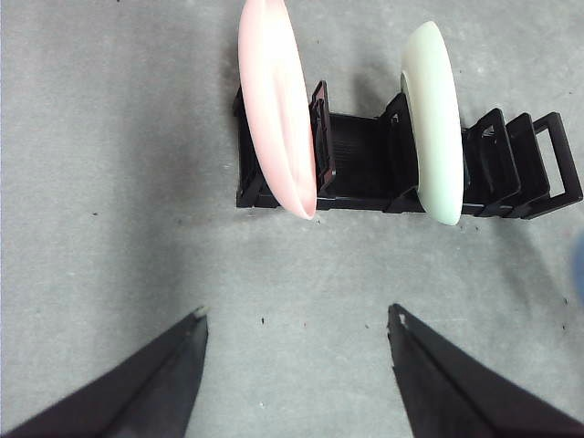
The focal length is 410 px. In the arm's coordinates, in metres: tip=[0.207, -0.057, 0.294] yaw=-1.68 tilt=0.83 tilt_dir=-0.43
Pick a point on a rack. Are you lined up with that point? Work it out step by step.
Rack: at (364, 168)
Going straight down, the gripper lands at: (199, 377)
Offset right in the image ~ 0.163 m
Offset up in the image ~ 0.224 m
Image right, in the arm's axes = (cos(yaw), sin(yaw)) = (cos(-1.68), sin(-1.68)) = (-0.109, -0.994)
Image up, in the arm's axes = (-sin(yaw), cos(yaw)) = (0.994, -0.109)
Move = offset right * image right + offset up * image up = 0.163 * (-0.109, -0.994) + 0.224 * (0.994, -0.109) = (0.205, -0.186) m
Target = tip + move = (0.207, -0.057) + (0.205, -0.186) = (0.412, -0.243) m
Distance to move = sqrt(0.205**2 + (-0.186)**2) = 0.277 m
Lined up (within 0.02 m)? 0.277 >= 0.02, so no
